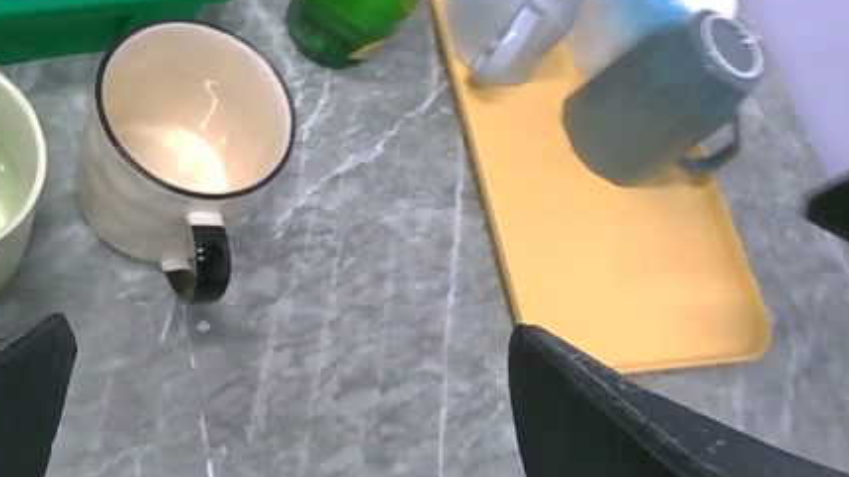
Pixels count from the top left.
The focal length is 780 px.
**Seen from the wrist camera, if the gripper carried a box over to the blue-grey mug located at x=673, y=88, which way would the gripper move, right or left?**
right

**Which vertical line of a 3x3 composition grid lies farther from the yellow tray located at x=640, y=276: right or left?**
left

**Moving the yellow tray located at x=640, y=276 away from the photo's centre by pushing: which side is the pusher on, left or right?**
left

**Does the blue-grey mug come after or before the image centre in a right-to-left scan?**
before

